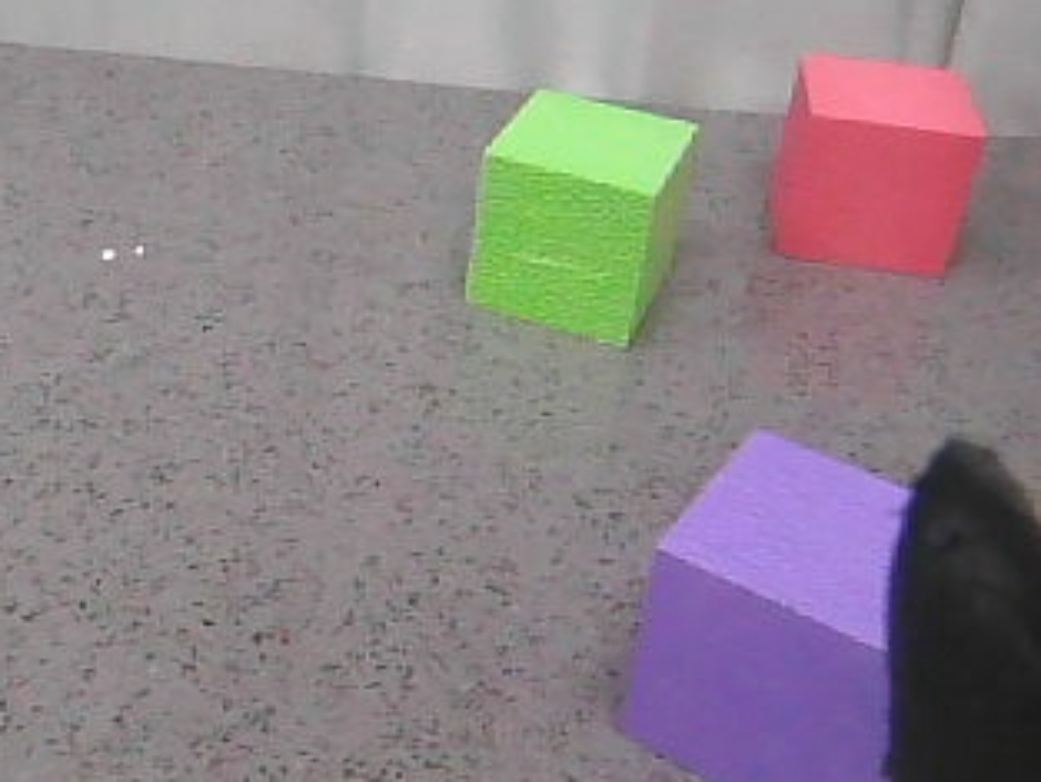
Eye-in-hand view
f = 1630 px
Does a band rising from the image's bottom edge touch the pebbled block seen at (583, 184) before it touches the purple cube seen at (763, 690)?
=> No
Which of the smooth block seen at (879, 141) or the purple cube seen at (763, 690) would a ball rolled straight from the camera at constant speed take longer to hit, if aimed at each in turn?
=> The smooth block
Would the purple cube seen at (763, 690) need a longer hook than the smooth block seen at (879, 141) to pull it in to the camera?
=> No
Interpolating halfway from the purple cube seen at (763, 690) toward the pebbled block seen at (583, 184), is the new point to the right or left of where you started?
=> Left
